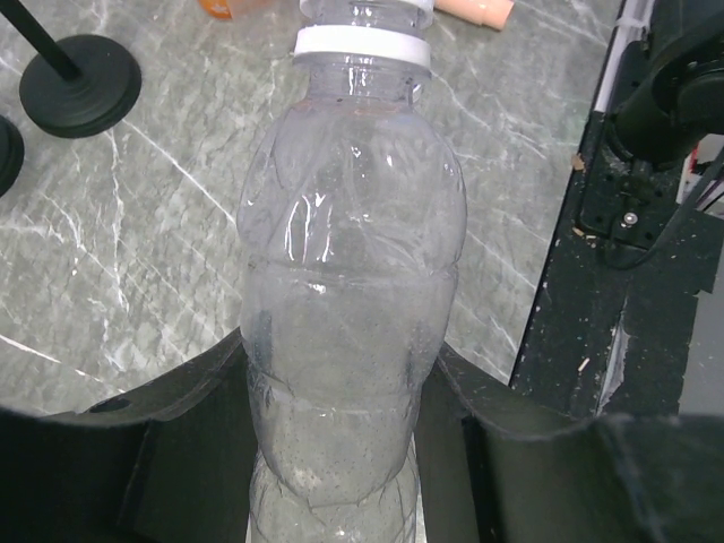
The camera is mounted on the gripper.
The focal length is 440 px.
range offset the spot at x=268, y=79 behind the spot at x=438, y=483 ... 13.0 inches
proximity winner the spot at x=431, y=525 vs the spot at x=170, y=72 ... The spot at x=431, y=525
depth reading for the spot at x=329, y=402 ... 3.4 inches
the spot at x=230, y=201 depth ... 15.1 inches
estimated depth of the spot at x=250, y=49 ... 16.9 inches
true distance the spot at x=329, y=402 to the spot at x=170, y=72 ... 17.4 inches
